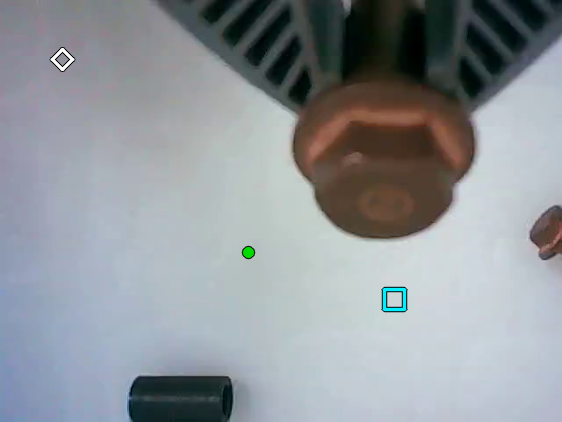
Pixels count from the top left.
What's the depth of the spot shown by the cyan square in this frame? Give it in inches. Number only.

12.2

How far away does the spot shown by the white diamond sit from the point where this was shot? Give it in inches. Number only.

12.7

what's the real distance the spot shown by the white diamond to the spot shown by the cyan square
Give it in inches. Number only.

12.9

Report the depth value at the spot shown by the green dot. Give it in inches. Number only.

12.2

